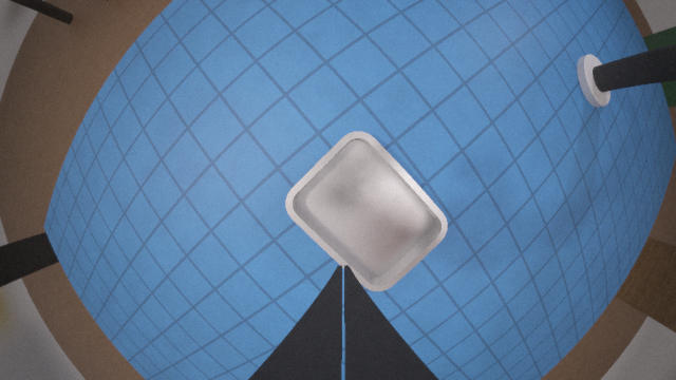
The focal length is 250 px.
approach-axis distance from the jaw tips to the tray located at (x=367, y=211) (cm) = 11.6
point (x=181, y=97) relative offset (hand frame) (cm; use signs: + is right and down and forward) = -20.1, -15.4, 11.5
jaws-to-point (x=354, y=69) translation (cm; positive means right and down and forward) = 1.2, -17.1, 11.6
